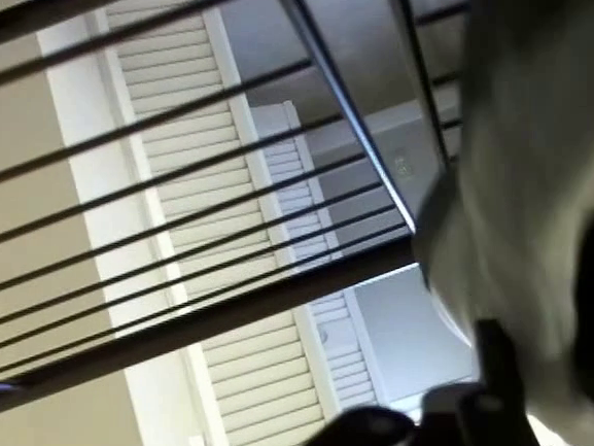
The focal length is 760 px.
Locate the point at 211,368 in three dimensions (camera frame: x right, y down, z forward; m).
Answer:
(-0.159, 0.278, 1.471)

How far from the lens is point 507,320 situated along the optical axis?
0.487ft

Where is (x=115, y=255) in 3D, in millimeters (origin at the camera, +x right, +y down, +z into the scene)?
(-289, 56, 1297)

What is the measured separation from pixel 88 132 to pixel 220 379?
0.502 meters

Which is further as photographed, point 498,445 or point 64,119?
point 64,119

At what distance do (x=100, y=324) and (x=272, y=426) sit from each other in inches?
16.03

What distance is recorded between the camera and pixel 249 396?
1458 millimetres

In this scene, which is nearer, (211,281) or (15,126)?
(15,126)

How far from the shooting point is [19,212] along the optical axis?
50.03 inches

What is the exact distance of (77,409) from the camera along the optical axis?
3.815 feet

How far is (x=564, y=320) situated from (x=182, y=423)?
120.2 centimetres

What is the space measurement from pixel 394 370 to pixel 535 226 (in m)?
2.429

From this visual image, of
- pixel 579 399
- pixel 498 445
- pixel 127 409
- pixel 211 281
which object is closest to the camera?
pixel 498 445

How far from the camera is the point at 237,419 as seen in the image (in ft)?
4.713

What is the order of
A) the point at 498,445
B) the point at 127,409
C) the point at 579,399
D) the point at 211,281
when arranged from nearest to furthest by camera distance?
1. the point at 498,445
2. the point at 579,399
3. the point at 127,409
4. the point at 211,281

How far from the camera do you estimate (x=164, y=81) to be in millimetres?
1667

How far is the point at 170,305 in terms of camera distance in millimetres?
1452

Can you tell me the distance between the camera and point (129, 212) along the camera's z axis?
1.399 m

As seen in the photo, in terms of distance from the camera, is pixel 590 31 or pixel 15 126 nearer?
pixel 590 31

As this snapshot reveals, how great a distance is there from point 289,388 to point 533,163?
139.3cm

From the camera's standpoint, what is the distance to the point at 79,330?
121.1cm

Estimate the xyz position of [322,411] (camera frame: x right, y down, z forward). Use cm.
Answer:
(5.0, 36.8, 146.4)

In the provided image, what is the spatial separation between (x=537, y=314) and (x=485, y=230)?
21 mm
